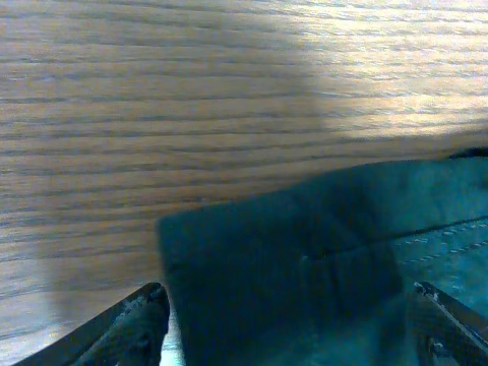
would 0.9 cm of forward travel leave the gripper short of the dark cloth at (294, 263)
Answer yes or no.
yes
